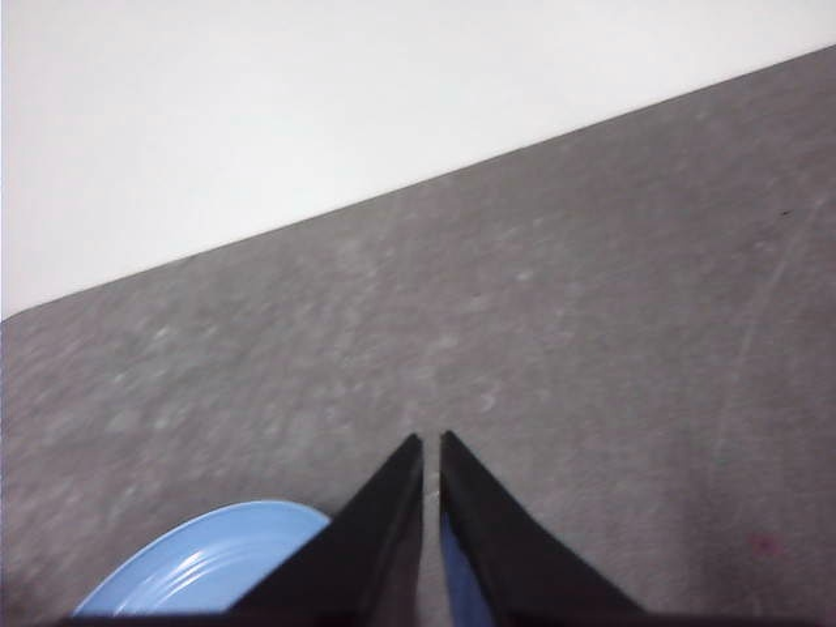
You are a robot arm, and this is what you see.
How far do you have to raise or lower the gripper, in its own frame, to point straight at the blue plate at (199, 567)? Down: 18.8 centimeters
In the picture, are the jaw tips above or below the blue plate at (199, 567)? Above
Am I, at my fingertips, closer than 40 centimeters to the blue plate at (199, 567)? Yep
